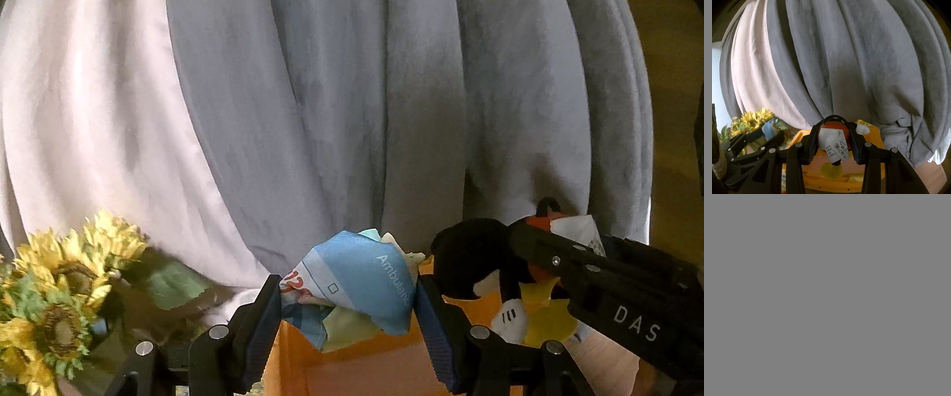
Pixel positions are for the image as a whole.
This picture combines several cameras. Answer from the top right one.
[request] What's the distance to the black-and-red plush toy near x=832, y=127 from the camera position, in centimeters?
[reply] 10.0 cm
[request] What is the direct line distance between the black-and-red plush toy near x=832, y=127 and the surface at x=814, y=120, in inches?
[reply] 10.9 in
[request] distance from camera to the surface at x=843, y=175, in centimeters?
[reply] 14.6 cm
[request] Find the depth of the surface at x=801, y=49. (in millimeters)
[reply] 250 mm
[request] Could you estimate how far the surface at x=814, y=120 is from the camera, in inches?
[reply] 14.3 in
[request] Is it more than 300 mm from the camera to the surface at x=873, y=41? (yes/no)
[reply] No
